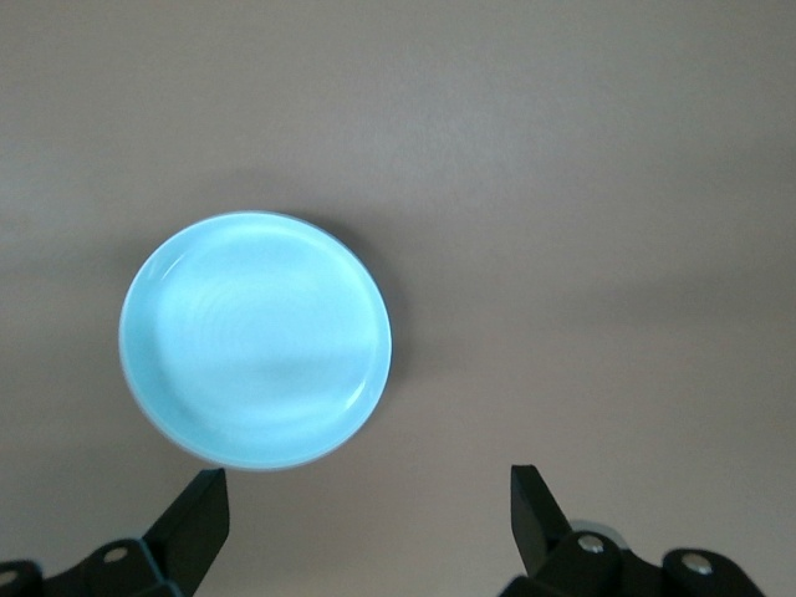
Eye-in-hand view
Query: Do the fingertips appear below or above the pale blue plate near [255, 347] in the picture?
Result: below
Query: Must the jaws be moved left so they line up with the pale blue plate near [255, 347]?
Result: yes
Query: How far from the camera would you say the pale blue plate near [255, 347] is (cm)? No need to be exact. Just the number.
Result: 35
